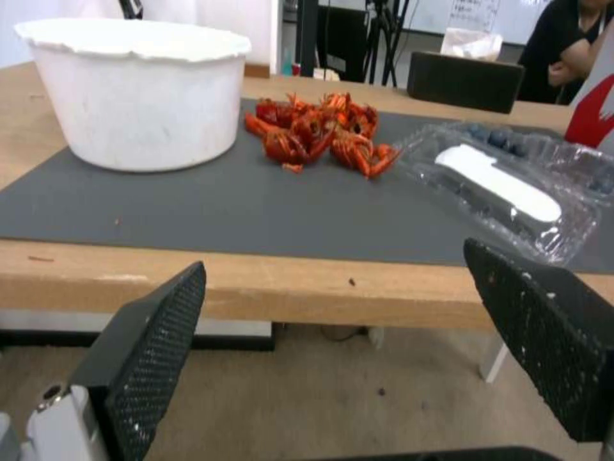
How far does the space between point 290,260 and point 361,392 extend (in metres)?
0.934

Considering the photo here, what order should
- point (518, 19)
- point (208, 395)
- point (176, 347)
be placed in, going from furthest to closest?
point (518, 19)
point (208, 395)
point (176, 347)

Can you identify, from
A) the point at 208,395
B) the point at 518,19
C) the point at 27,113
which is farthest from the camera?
the point at 518,19

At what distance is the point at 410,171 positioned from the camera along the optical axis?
36.5 cm

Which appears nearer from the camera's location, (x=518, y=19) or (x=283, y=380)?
(x=283, y=380)

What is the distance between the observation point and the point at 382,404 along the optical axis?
3.403ft

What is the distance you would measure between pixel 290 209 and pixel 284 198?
18mm

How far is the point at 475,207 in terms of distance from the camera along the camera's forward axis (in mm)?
308

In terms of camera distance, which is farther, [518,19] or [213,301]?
[518,19]

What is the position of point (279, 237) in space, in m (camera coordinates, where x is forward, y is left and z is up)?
(0.256, 0.021, 0.000)

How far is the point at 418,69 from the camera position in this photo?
706 millimetres

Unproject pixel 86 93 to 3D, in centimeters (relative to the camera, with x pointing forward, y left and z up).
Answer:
(26.7, 19.1, 9.5)

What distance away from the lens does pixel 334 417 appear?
0.989m

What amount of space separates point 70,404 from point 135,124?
0.268 meters

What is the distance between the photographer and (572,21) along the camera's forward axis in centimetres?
145.9

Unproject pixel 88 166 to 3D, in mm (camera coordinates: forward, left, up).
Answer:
(309, 219, 55)

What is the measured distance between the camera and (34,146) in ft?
1.086

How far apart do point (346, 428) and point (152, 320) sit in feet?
3.283

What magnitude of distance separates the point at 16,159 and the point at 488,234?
0.463 metres

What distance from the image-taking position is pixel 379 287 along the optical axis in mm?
225

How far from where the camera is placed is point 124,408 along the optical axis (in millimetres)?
69

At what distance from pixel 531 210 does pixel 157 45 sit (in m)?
0.472

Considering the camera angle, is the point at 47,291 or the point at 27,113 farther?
the point at 27,113
